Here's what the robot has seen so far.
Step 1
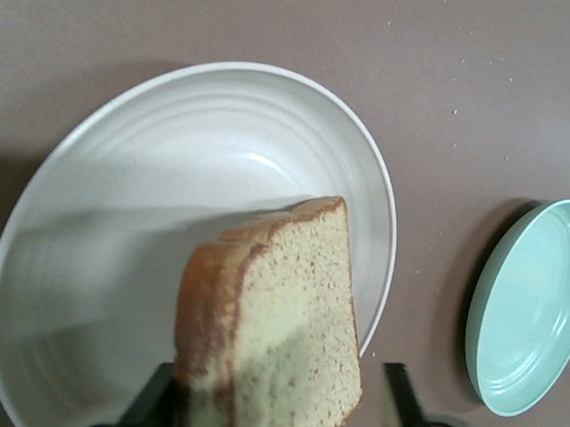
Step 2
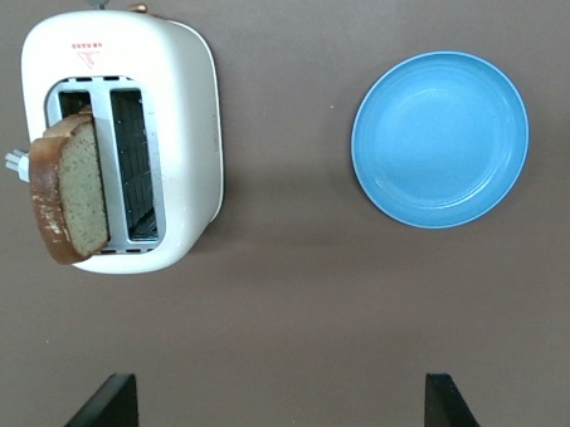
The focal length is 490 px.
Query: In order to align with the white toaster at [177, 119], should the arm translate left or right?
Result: Left
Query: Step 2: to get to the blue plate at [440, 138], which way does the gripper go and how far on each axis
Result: 15.6 centimeters right, then 9.8 centimeters up, then 40.6 centimeters forward
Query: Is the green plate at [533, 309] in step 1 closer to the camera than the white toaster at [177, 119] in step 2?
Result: No
